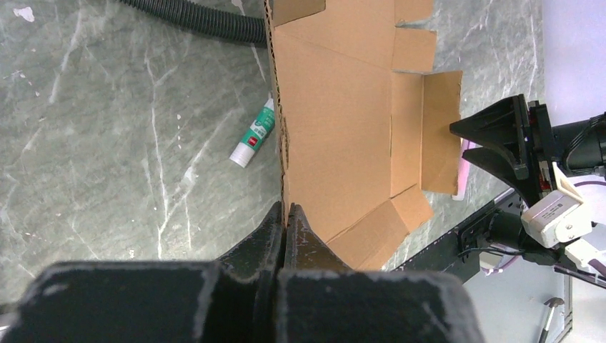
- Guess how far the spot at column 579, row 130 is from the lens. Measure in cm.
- About 30.4 cm
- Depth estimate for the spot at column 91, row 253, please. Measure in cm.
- About 29.0 cm
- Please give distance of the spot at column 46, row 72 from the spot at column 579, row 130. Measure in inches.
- About 19.5 in
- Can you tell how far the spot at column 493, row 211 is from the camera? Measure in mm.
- About 588 mm
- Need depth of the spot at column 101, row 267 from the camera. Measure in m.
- About 0.034 m
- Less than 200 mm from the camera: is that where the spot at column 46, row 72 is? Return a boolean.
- False
